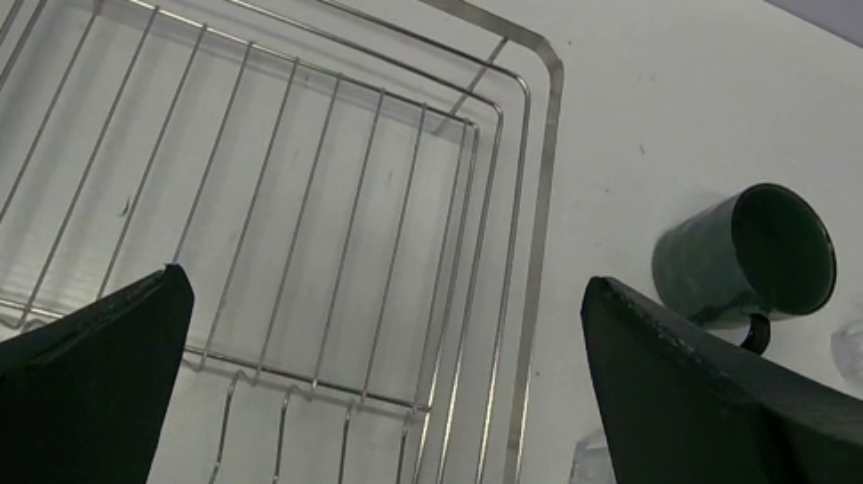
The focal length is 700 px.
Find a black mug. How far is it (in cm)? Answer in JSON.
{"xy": [712, 280], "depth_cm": 46.2}
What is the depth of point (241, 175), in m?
0.434
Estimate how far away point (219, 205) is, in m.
0.423
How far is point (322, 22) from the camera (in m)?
0.491
